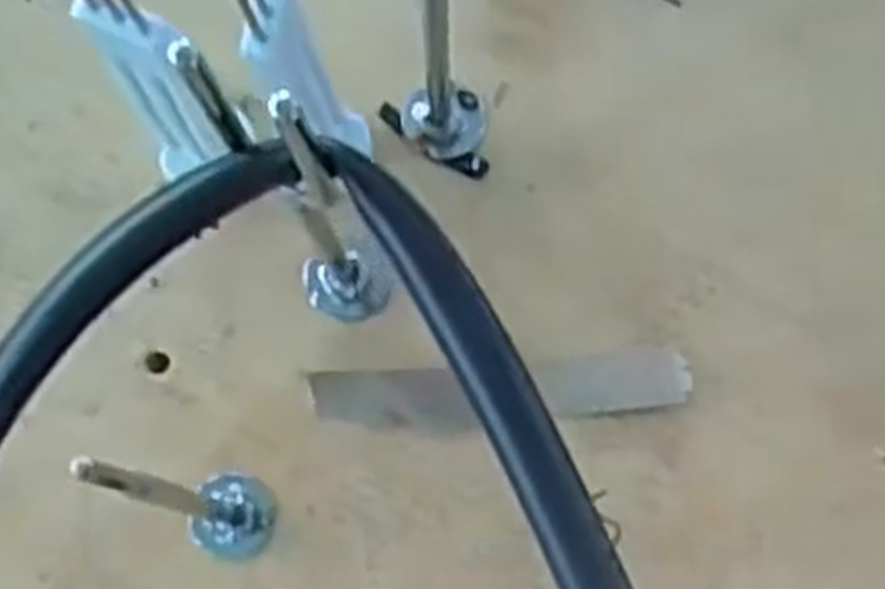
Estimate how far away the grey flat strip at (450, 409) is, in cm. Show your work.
Endpoints: (314, 409), (692, 380)
Physical size ~ 11.4 cm
Size in the image = sqrt((692 - 314)**2 + (409 - 380)**2) = 379 px
Focal length ~ 1270 px
Depth = focal length * physical size / size in the image = 1270 * 11.4 / 379 = 38.2 cm
